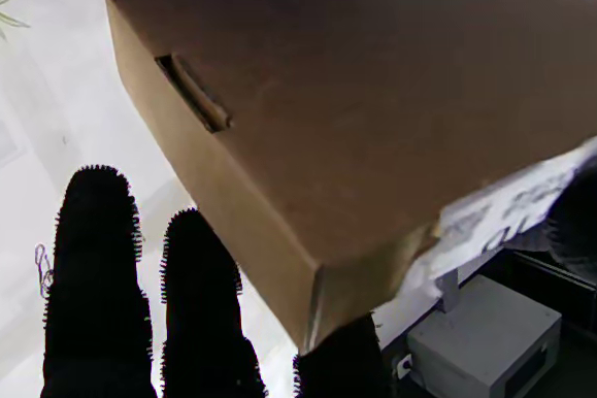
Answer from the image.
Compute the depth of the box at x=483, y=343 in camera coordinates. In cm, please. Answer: Approximately 218.1 centimeters.
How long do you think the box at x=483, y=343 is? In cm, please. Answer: Approximately 55.2 centimeters.
